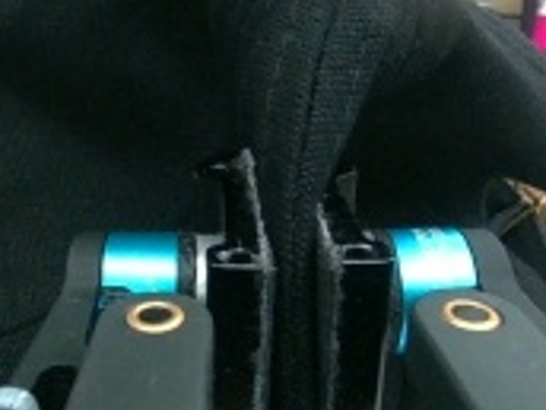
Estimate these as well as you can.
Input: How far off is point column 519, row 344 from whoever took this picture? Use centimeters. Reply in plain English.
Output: The estimated depth of point column 519, row 344 from the camera is 7.2 cm.
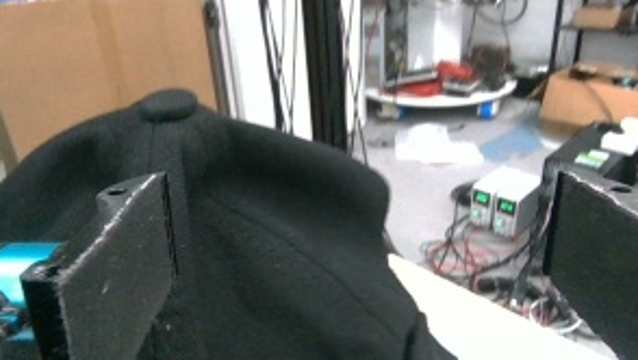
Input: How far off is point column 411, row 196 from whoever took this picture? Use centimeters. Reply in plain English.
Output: The estimated depth of point column 411, row 196 from the camera is 199.2 cm.
